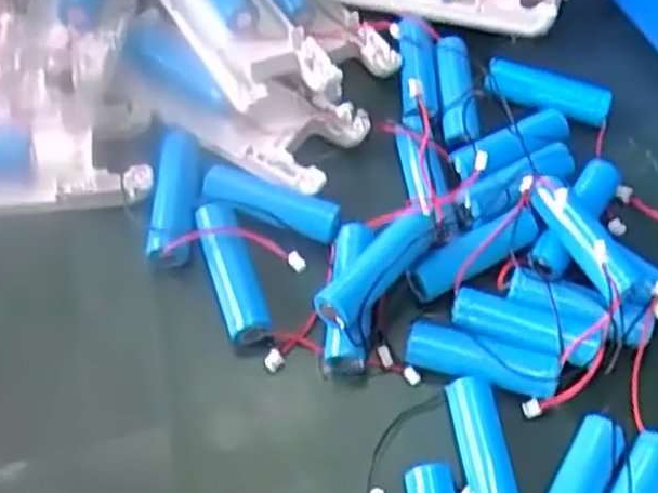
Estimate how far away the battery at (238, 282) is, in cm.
28.3
